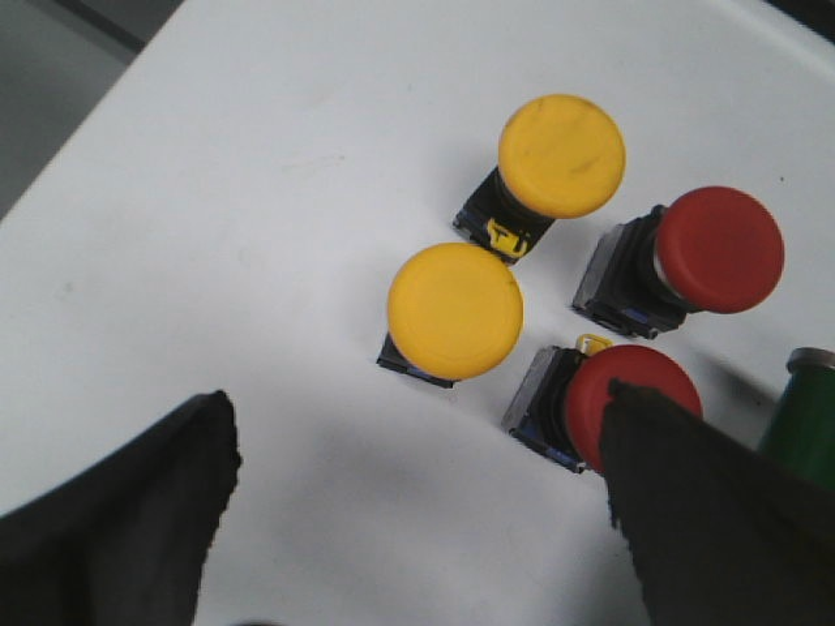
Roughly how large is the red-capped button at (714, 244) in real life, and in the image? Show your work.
Real size ≈ 3.8 cm
Edge pixels: (673, 203), (766, 296)
Apparent size = √((766 − 673)² + (296 − 203)²) = 132 px
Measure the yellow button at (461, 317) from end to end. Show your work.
Real size ≈ 3.8 cm
Edge pixels: (406, 262), (503, 359)
Apparent size = √((503 − 406)² + (359 − 262)²) = 137 px
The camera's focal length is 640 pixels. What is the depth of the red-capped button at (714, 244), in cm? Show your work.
Distance from the camera = focal length × real size / apparent size = 640 × 3.8 / 132 = 18.4 cm
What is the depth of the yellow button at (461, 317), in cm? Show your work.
Distance from the camera = focal length × real size / apparent size = 640 × 3.8 / 137 = 17.8 cm
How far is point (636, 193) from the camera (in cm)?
27.1
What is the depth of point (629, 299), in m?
0.22
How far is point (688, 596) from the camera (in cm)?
8.8
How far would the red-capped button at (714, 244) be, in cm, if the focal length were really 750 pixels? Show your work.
Distance from the camera = focal length × real size / apparent size = 750 × 3.8 / 132 = 21.6 cm
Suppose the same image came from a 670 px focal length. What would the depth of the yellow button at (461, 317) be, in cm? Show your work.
Distance from the camera = focal length × real size / apparent size = 670 × 3.8 / 137 = 18.6 cm
